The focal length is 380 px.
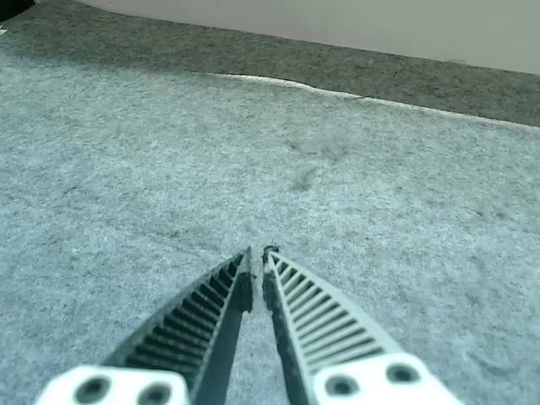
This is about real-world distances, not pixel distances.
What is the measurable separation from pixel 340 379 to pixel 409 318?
5.75 inches

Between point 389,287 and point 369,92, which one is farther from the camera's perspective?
point 369,92

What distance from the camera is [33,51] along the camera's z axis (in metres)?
0.407

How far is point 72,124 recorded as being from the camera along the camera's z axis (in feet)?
1.045

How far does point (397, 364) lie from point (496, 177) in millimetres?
250

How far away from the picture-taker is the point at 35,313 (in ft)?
0.670

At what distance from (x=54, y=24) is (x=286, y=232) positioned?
40.9 cm

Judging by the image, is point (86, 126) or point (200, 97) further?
point (200, 97)

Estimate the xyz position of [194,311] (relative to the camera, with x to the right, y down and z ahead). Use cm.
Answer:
(-2.0, 2.9, 10.2)

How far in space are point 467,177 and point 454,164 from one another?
15 millimetres

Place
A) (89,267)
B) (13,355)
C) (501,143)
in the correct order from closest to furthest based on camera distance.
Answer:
(13,355) → (89,267) → (501,143)

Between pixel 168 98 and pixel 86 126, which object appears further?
pixel 168 98

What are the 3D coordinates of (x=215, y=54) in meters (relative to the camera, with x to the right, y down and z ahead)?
(-0.058, -0.156, 0.404)

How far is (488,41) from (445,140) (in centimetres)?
14.7

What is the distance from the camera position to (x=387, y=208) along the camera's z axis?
25.5 centimetres

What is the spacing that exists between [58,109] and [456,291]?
0.339 meters

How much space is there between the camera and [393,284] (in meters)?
0.216

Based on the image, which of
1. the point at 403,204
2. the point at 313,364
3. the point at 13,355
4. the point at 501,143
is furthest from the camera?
the point at 501,143

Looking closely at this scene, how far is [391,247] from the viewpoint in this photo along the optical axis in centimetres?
23.3

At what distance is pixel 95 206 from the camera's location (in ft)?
0.843

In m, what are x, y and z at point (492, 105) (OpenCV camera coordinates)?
(0.199, -0.087, 0.343)

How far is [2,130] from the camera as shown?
0.314 meters

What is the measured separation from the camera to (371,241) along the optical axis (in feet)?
0.775
